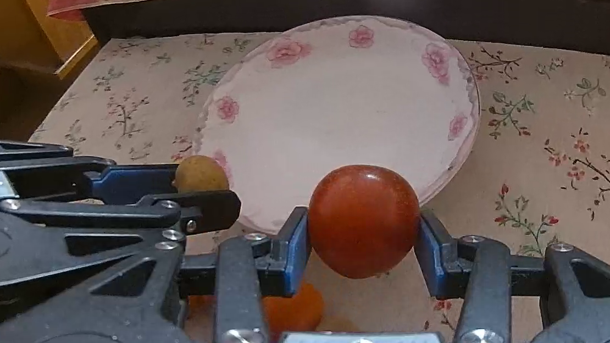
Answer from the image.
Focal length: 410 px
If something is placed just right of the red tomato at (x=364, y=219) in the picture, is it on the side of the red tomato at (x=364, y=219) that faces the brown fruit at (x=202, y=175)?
no
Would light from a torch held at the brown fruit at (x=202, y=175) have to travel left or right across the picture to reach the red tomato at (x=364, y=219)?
right
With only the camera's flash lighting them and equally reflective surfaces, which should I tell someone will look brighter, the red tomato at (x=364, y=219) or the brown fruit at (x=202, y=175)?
the red tomato
